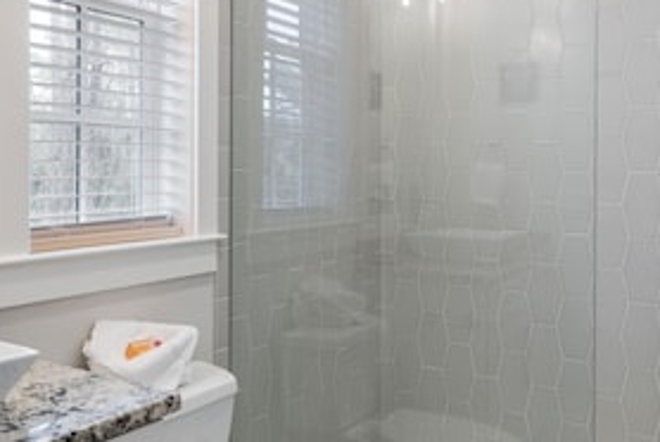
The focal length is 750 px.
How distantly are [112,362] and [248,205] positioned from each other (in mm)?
735

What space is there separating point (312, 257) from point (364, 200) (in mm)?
241

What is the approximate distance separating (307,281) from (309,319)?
122mm

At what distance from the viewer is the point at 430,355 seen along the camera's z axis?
2.31 metres

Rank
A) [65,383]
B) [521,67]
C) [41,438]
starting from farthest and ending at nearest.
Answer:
[521,67]
[65,383]
[41,438]

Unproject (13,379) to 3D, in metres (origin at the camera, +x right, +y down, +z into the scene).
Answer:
(-0.43, 0.21, 1.01)

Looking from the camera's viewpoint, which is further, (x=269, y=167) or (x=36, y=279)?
(x=269, y=167)

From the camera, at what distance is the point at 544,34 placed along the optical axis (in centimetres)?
196

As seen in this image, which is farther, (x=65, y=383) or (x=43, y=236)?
(x=43, y=236)

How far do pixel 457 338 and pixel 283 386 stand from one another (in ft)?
1.82

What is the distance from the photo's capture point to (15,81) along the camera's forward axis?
1.55 meters

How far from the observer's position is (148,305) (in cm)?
193

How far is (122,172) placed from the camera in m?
1.95

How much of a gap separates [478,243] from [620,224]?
64 cm

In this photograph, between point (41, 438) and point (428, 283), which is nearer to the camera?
point (41, 438)

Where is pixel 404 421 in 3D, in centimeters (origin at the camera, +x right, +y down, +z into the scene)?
(22, 60, 235)

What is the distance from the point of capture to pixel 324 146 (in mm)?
2323

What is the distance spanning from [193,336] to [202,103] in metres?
0.69

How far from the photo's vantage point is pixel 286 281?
7.66 feet

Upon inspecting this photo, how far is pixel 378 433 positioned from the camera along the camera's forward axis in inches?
94.1

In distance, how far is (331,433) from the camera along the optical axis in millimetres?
2391

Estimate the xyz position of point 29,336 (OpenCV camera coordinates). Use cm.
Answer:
(-66, 25, 162)

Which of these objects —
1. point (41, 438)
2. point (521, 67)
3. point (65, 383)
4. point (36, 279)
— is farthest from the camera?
point (521, 67)
